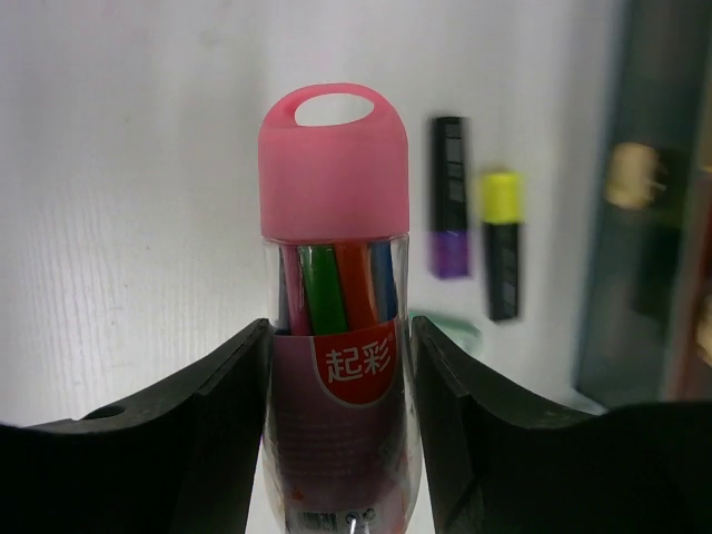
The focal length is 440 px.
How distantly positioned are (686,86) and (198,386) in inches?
12.13

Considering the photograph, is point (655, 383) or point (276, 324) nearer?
point (276, 324)

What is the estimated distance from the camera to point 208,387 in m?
0.087

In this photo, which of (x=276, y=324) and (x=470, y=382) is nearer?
(x=470, y=382)

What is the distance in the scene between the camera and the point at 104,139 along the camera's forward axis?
9.42 inches

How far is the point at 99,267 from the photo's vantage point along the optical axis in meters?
0.250

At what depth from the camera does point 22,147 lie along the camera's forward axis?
230 millimetres

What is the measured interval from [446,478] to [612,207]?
288 millimetres

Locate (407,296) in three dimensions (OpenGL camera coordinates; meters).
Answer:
(0.034, -0.018, -0.301)

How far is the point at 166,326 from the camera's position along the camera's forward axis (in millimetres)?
264

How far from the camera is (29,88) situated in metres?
0.227

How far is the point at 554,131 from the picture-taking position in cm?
30.9

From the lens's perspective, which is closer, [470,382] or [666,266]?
[470,382]

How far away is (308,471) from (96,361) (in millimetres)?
197

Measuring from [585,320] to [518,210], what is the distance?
0.109m

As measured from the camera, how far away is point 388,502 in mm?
125

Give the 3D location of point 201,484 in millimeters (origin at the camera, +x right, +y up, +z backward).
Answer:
(-27, -37, -76)
